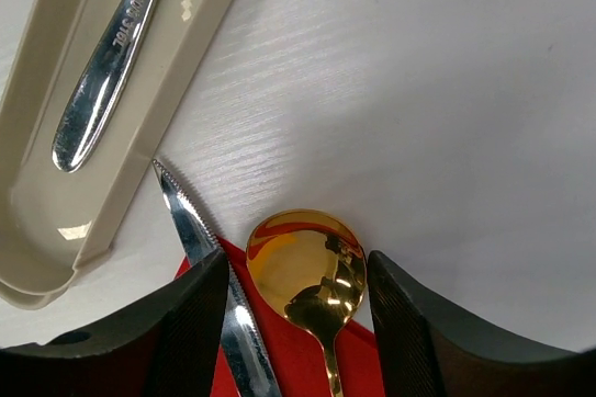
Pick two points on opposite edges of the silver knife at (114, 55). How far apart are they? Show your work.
Actual size: about 1.4 cm
Edges: (95, 47), (132, 64)
Size in pixels = sqrt((132 - 95)^2 + (64 - 47)^2) = 41 px
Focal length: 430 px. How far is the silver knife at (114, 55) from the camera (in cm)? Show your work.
Distance = focal length * actual size / size in pixels = 430 * 1.4 / 41 = 14.7 cm
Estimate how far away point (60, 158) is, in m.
0.16
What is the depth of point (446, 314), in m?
0.09
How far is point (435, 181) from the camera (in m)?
0.14
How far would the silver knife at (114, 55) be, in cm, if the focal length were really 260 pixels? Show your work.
Distance = focal length * actual size / size in pixels = 260 * 1.4 / 41 = 8.9 cm
